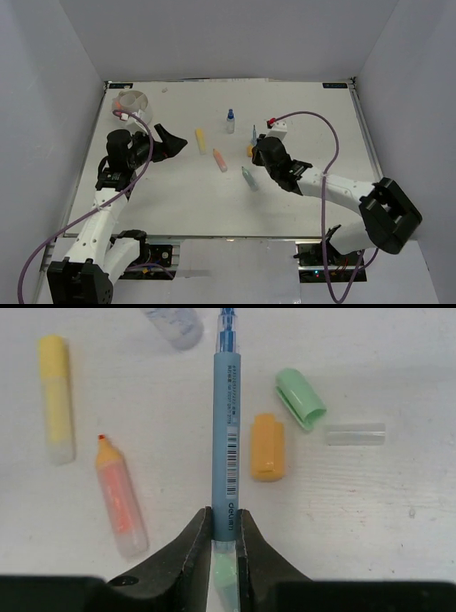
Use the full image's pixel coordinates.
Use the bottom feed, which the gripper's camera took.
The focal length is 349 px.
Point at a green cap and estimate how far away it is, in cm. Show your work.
Position in the image: (300, 398)
Edges: (280, 371), (316, 420)
Span in the image = √((316 - 280)² + (420 - 371)²) = 61 px
Actual span ≈ 4.3 cm
Depth = focal length × actual span / span in the image = 349 × 4.3 / 61 = 24.6 cm
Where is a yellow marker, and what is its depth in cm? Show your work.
Position in the image: (56, 400)
Edges: (52, 335), (61, 464)
Span in the image = √((61 - 52)² + (464 - 335)²) = 129 px
Actual span ≈ 11.8 cm
Depth = focal length × actual span / span in the image = 349 × 11.8 / 129 = 31.9 cm
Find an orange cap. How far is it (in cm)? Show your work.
Position in the image: (267, 446)
Edges: (268, 413), (268, 481)
Span in the image = 481 - 413 = 68 px
Actual span ≈ 4.8 cm
Depth = focal length × actual span / span in the image = 349 × 4.8 / 68 = 24.6 cm
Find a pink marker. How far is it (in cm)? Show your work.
Position in the image: (121, 497)
Edges: (101, 434), (136, 555)
Span in the image = √((136 - 101)² + (555 - 434)²) = 126 px
Actual span ≈ 10.5 cm
Depth = focal length × actual span / span in the image = 349 × 10.5 / 126 = 29.1 cm
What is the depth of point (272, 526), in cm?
24.7
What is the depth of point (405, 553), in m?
0.222
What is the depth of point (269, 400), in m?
0.263
